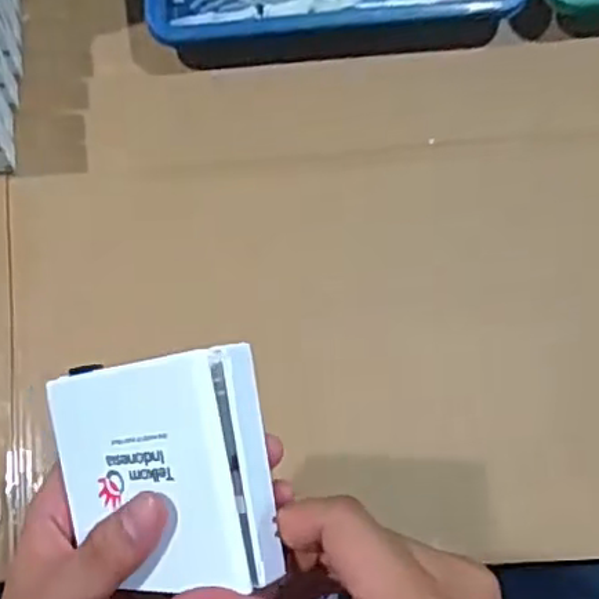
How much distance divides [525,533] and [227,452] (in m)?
0.291

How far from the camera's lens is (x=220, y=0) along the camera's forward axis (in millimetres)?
568

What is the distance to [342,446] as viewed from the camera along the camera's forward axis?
0.506m

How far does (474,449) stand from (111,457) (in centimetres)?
28.7

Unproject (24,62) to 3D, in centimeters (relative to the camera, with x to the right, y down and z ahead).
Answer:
(-19.2, -16.1, 55.6)

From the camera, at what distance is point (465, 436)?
51.4 centimetres

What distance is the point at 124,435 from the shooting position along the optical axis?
0.926 feet

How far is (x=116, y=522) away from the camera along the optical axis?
10.54 inches

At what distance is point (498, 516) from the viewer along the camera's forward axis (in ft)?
1.618

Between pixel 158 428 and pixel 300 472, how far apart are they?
0.750 ft

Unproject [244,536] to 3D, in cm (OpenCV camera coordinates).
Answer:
(-1.8, 8.1, 26.3)

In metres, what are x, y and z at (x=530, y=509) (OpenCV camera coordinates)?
(0.137, 0.129, 0.495)

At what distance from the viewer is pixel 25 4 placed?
0.572m

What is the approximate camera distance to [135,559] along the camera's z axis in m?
0.263

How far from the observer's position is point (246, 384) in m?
0.279
